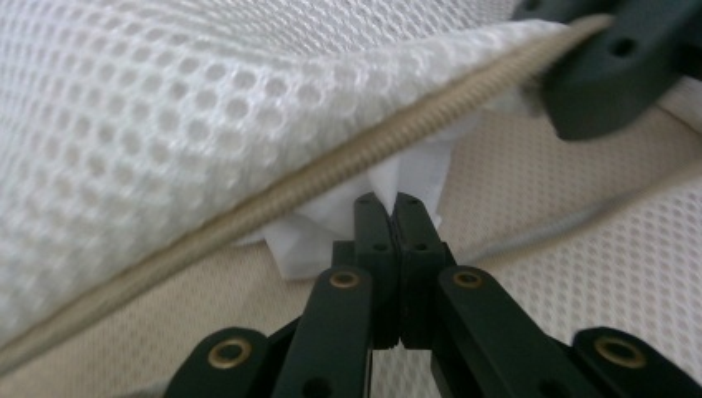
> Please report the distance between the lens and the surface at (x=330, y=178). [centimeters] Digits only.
7.6
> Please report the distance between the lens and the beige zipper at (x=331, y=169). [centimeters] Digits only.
7.6
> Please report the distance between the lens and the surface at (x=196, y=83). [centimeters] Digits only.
7.8
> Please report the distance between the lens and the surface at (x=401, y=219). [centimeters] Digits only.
9.2
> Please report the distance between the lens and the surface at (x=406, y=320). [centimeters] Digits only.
7.8
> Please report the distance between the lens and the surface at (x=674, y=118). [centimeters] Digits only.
16.8
